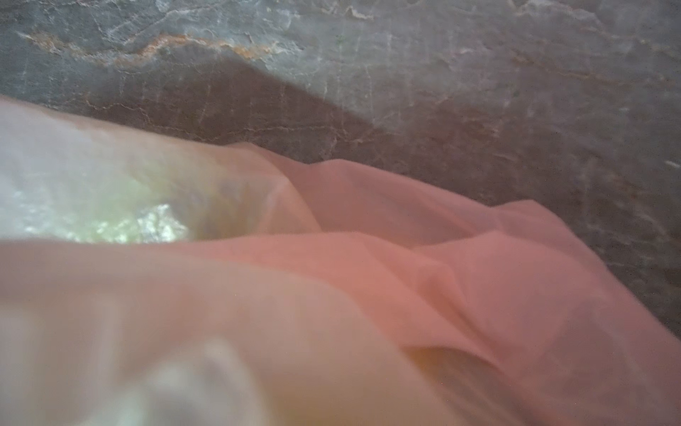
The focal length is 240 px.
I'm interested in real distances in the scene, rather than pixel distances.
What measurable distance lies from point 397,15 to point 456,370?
0.16m

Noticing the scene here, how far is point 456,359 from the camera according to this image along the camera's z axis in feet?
0.25

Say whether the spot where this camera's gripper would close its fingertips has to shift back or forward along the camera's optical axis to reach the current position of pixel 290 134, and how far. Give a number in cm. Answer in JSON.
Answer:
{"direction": "forward", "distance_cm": 4.0}

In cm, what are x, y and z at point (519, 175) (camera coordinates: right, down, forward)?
(9.3, -1.5, 12.1)

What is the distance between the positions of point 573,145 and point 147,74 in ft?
0.79

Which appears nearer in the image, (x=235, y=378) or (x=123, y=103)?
(x=235, y=378)

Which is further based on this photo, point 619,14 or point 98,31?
point 98,31

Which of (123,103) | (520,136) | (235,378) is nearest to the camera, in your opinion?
(235,378)

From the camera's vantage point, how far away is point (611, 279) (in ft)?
0.36

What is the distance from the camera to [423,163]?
126mm

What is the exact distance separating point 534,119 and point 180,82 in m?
0.20

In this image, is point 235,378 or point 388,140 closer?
point 235,378

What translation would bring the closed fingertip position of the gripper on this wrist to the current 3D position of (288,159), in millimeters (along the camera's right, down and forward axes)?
(-25, -75, 38)

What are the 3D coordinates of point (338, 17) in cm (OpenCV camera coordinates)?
(0.1, -10.2, 13.7)

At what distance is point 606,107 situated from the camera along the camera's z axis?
120 millimetres

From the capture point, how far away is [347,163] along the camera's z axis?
0.13 metres

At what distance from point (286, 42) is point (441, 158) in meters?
0.11

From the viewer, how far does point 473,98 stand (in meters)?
0.13

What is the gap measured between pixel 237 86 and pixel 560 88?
174 mm

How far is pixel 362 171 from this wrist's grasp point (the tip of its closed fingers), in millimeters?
77

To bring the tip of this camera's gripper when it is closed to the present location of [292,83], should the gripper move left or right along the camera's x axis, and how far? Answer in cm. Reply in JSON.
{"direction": "left", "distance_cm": 2.4}

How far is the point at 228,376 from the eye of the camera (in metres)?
0.08

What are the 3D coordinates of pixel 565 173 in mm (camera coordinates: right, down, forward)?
(115, -15, 119)

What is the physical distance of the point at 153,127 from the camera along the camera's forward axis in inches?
5.60

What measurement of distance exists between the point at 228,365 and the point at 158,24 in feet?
0.61

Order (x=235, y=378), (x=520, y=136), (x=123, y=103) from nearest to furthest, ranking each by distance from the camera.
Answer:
1. (x=235, y=378)
2. (x=520, y=136)
3. (x=123, y=103)

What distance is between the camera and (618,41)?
122 millimetres
